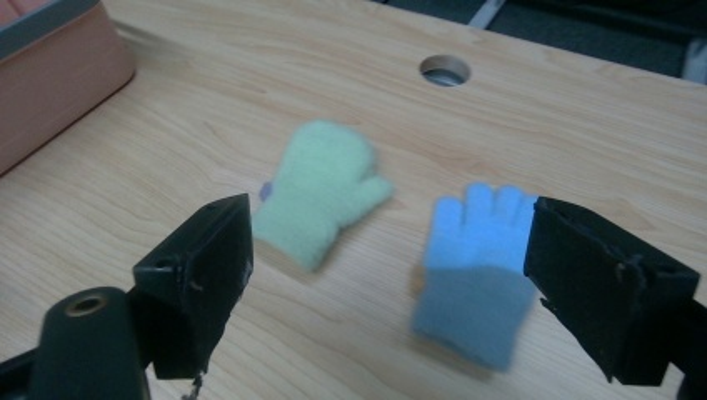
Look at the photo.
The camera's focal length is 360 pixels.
From this vantage point, how far off is point (20,255)?
24.6 cm

Give the depth of point (631,107) relative to the camera.
31.8 cm

Are the camera and point (701,247) separated by more than 48 cm?
nope

Camera-to-point (524,279) range?
21.7 cm

Could you figure out which of point (160,354) and point (559,332) is farther away?
point (559,332)

Point (272,219): more than 50 cm from the lens or not?
nope

